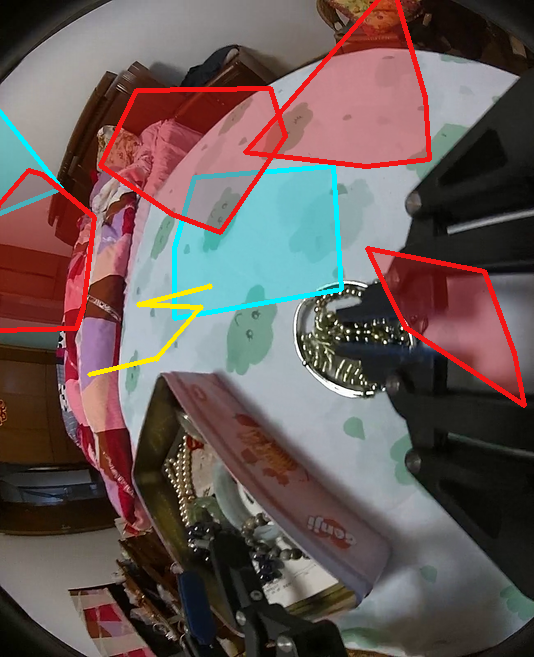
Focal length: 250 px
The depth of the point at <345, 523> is 4.2 in.
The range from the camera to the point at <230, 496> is 6.5 in.
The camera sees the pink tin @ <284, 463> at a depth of 5.5 in.
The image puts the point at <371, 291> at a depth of 3.7 in.
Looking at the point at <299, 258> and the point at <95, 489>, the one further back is the point at <95, 489>.
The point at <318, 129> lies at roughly 6.0 in from the camera.
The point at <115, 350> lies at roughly 28.5 in from the camera.
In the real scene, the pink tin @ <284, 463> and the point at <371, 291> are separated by 4.3 in, point to point.
